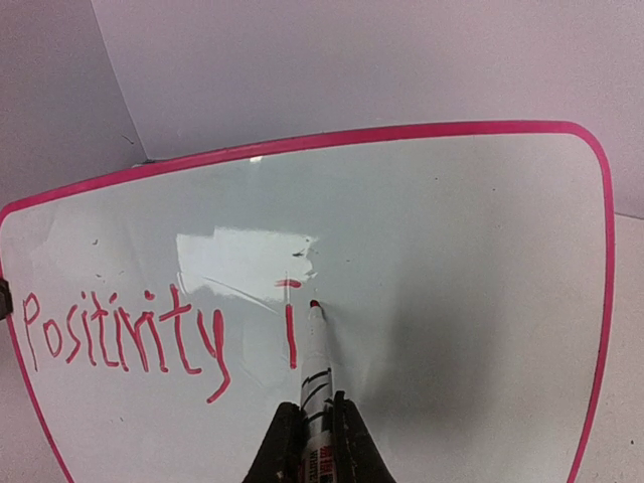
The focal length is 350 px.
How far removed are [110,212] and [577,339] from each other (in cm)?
22.6

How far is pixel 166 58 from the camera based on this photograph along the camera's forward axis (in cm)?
61.0

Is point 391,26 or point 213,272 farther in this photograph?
point 391,26

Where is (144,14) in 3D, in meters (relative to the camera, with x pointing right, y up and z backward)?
(-0.349, 0.467, -0.546)

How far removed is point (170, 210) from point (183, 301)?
4.0 centimetres

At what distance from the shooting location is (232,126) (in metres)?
0.668

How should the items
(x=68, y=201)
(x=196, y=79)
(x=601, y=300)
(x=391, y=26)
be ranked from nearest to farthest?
(x=601, y=300) → (x=68, y=201) → (x=391, y=26) → (x=196, y=79)

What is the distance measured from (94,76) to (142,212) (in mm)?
771

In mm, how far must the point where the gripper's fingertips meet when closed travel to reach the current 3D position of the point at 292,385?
53

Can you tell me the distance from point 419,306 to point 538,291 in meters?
0.055

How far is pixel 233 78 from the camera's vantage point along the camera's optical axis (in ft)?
1.932

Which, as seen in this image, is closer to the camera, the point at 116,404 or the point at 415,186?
the point at 415,186

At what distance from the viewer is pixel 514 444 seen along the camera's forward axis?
133mm

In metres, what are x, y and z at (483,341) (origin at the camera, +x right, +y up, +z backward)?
(0.072, -0.042, -0.131)

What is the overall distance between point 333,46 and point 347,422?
528 mm

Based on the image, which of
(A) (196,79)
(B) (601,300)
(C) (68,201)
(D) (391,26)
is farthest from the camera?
(A) (196,79)

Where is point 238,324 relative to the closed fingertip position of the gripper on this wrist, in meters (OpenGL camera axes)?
(-0.035, 0.016, -0.049)

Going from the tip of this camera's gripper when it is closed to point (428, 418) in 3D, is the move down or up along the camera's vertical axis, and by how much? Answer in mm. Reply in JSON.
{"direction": "down", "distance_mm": 28}

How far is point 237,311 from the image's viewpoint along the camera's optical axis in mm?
142

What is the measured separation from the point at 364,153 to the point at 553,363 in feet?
0.421

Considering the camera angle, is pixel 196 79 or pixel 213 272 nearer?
pixel 213 272

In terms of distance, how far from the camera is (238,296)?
0.141 metres

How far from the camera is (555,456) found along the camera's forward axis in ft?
0.426

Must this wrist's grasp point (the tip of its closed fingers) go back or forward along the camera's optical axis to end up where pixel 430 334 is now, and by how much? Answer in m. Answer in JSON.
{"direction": "forward", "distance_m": 0.040}

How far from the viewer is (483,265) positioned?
129 mm

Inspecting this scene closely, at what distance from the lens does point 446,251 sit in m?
0.130

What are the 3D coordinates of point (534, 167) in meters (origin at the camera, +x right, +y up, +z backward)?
(0.091, 0.031, -0.122)
